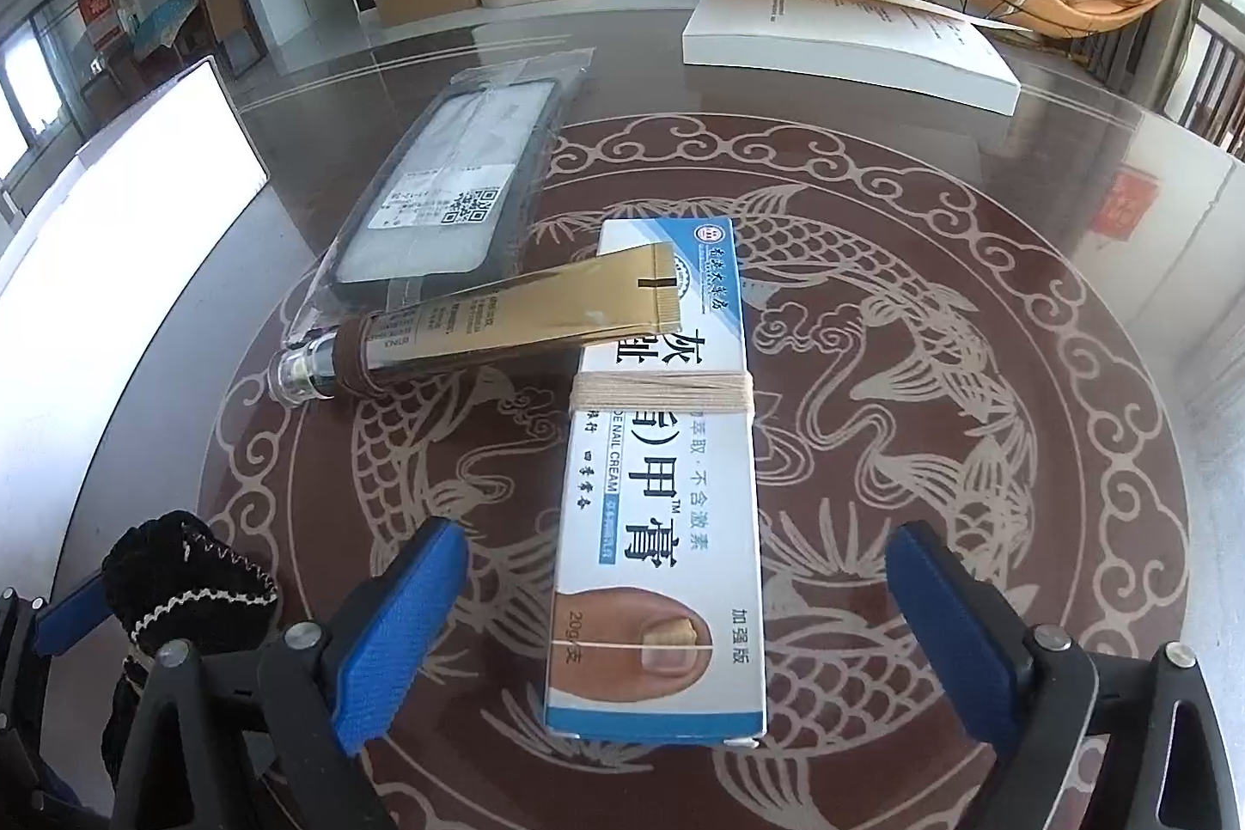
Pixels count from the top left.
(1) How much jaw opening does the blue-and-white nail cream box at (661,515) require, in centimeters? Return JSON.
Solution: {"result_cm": 4.1}
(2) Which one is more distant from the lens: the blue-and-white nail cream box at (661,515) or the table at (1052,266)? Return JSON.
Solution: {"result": "table"}
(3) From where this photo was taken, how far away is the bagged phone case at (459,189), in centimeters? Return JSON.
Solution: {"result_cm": 19.9}
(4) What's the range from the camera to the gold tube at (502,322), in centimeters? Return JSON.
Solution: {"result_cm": 13.2}
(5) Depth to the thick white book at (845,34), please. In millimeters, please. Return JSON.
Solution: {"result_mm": 253}
